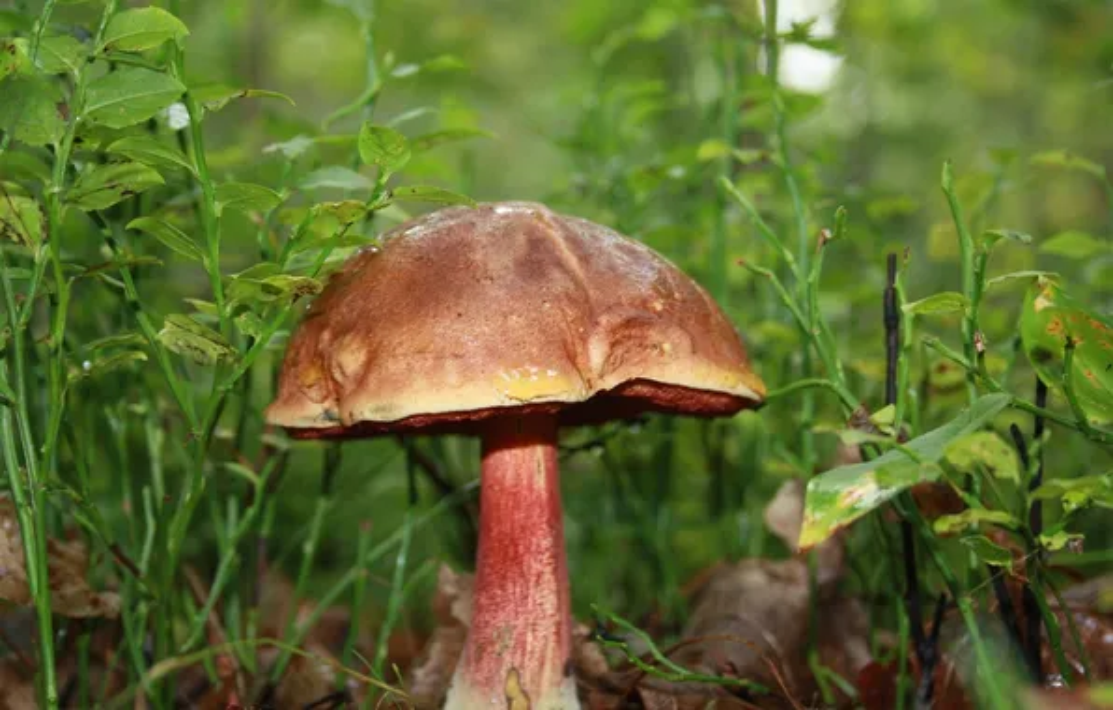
<question>will need to grip the green foliage near (887, 473), how wide is it
Tell me briefly.</question>
<answer>Somewhere near 2.1 cm.</answer>
<question>Estimate the distance from the camera to the green foliage near (887, 473). Tell me briefly.</question>
<answer>Around 24.3 cm.</answer>
<question>What's the real length of the mushroom cap near (507, 329), longest dimension? Tell me briefly.</question>
<answer>Estimated 11.2 cm.</answer>
<question>How long is the green foliage near (887, 473), as best you can tell? Tell me briefly.</question>
<answer>4.9 cm end to end.</answer>
